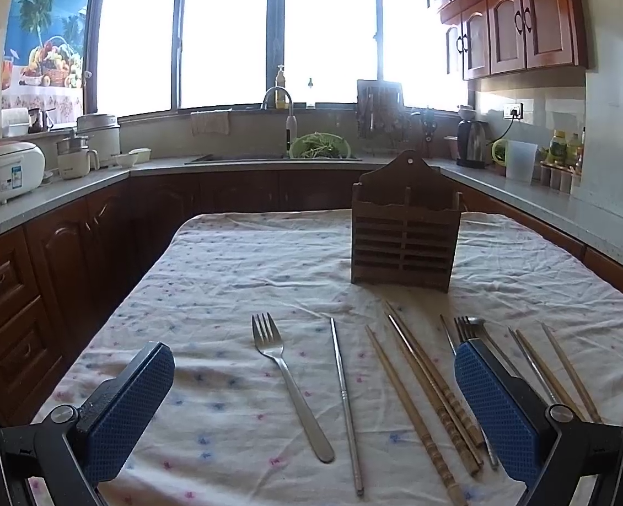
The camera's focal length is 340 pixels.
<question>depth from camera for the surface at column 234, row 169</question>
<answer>Approximately 1400 mm.</answer>
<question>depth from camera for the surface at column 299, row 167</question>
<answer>Approximately 1407 mm.</answer>
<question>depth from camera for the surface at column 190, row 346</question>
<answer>Approximately 335 mm.</answer>
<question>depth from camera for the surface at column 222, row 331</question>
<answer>Approximately 364 mm.</answer>
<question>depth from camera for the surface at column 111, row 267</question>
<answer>Approximately 1274 mm.</answer>
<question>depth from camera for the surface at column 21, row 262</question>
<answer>Approximately 727 mm.</answer>
